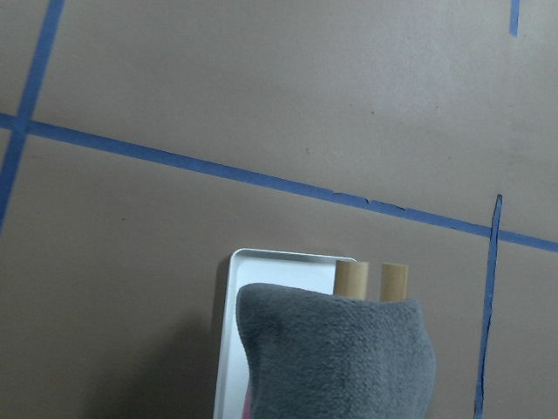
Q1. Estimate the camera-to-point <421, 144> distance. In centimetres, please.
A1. 36.9 cm

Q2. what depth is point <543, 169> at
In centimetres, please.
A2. 40.7 cm

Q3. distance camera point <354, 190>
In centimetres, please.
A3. 34.5 cm

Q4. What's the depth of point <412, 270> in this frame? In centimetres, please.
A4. 35.5 cm

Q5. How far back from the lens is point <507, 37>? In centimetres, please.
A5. 41.0 cm

